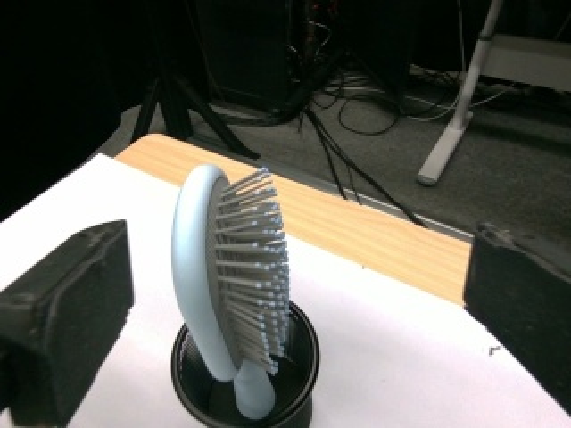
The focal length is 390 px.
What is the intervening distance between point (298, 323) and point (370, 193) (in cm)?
120.4

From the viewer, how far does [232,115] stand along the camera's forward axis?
178.6 cm

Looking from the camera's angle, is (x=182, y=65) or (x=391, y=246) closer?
(x=391, y=246)

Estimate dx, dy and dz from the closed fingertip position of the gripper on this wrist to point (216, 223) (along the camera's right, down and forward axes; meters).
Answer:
(-0.028, -0.003, 0.033)

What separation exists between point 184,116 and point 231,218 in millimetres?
1531

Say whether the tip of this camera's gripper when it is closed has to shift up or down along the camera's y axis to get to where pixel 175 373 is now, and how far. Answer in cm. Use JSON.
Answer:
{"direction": "down", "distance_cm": 8.8}

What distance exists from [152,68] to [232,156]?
1.452ft

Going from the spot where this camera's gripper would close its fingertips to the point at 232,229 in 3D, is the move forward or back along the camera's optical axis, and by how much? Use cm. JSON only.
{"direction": "forward", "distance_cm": 3.5}

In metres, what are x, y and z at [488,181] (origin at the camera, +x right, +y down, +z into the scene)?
(0.724, -0.118, 1.428)

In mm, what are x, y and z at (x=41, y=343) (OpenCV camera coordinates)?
(-35, 19, 54)

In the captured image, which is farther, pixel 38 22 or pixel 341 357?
pixel 38 22

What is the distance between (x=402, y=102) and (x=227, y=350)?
1.613 meters

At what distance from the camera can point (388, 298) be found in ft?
1.196

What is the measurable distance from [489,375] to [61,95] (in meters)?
1.319

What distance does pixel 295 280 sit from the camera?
0.381 meters

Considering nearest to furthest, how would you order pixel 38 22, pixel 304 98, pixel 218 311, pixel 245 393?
pixel 218 311 < pixel 245 393 < pixel 38 22 < pixel 304 98

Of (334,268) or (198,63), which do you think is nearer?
(334,268)

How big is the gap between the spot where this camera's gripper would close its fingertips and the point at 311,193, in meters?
0.387

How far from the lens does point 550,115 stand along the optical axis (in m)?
1.679

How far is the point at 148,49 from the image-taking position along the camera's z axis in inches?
52.30

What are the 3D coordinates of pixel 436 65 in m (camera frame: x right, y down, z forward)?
(0.688, -0.683, 1.809)

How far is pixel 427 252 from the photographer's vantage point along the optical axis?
42.7 centimetres

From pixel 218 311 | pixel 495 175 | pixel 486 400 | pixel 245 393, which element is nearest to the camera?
pixel 218 311

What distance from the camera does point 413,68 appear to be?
1.892 m

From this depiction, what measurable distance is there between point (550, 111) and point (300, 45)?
1099 mm

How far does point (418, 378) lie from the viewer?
0.314 metres

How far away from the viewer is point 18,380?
0.184 feet
